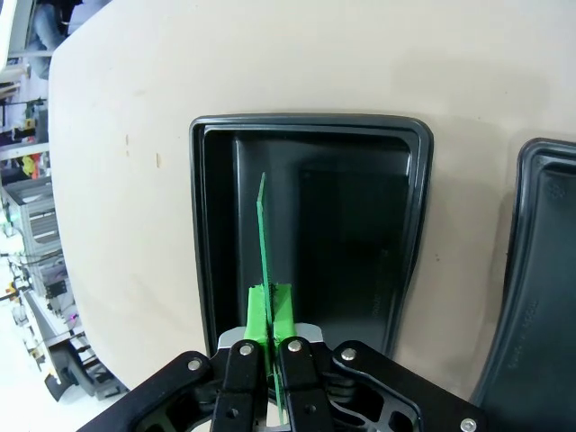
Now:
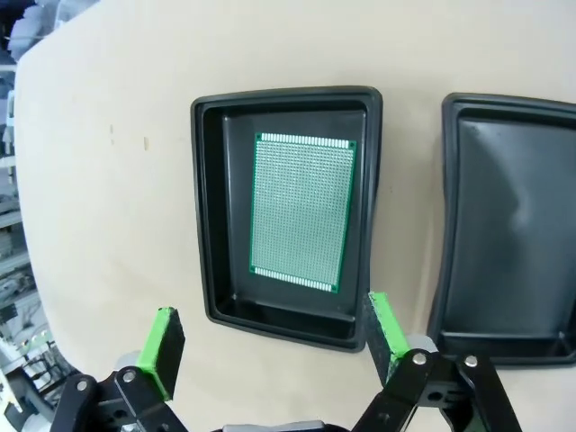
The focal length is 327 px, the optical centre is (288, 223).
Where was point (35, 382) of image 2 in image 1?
[80, 354]
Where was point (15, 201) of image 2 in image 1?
hidden
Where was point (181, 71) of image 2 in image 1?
[192, 79]
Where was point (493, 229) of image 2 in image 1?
[559, 320]
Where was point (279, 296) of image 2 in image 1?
hidden
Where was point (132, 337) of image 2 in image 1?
[152, 352]
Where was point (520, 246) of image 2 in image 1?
out of view
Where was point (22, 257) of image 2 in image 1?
hidden
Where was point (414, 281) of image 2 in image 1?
[450, 366]
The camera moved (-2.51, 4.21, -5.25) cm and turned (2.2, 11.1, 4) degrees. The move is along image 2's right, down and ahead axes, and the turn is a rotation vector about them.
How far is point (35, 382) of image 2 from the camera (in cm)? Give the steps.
Match in image 1: (80, 354)
Lens distortion: too large to triangulate
Depth by eye ≈ 215.9 cm
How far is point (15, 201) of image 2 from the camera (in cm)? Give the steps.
Match in image 1: hidden, so can't triangulate
Depth by eye ≈ 183.4 cm
